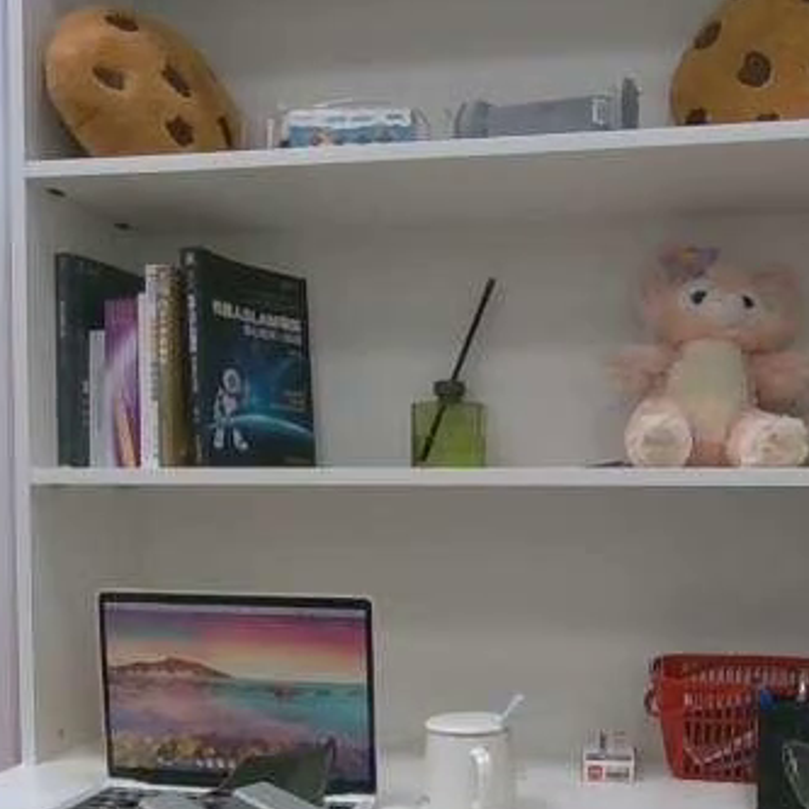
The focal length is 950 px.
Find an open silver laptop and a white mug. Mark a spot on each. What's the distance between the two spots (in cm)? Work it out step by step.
Open silver laptop: at (239, 688), depth ~ 97.5 cm
White mug: at (467, 771), depth ~ 89.4 cm
Difference across the image ~ 24.7 cm
Depth difference = 97.5 - 89.4 = 8.1 cm
Straight-line distance = sqrt(difference across the image**2 + depth difference**2) = sqrt(24.7**2 + 8.1**2) = 26.0 cm
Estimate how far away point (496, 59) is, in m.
1.221
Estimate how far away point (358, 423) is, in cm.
127.1
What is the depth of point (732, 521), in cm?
120.4
